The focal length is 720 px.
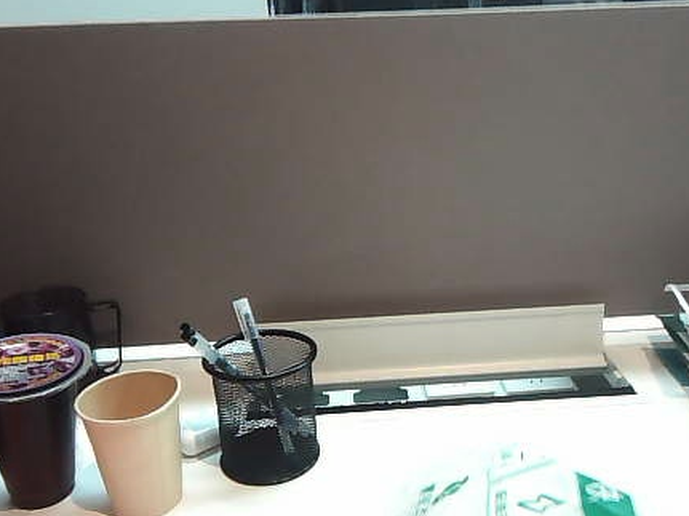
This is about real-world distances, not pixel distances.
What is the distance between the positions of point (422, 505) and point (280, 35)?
48.9 centimetres

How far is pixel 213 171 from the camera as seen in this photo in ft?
2.383

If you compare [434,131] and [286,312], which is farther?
[286,312]

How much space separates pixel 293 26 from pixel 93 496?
44.1cm

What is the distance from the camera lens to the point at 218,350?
610 mm

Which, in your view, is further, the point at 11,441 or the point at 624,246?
the point at 624,246

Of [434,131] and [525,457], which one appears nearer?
[525,457]

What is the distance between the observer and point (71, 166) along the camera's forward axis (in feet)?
2.375

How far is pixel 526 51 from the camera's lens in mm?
688

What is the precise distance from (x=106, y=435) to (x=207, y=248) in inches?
10.82

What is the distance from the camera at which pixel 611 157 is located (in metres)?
0.723

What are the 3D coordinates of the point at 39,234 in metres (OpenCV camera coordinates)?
(-0.302, -0.023, 0.747)

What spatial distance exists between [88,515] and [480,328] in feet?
1.331

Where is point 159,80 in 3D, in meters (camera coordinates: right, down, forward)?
(-0.171, -0.164, 0.697)

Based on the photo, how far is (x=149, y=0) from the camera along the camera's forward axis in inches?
85.36

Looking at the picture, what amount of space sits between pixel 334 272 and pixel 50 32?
0.343 meters

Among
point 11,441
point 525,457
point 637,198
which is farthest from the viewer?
point 637,198

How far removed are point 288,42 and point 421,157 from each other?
0.542 feet

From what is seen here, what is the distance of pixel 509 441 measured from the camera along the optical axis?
0.618 metres

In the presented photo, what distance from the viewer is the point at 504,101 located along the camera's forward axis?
2.310 feet

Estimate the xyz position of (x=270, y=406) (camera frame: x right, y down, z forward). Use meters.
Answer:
(-0.058, 0.118, 0.577)

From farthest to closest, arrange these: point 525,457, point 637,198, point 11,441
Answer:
point 637,198, point 11,441, point 525,457

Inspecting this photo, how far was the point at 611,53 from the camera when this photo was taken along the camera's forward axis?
689 mm
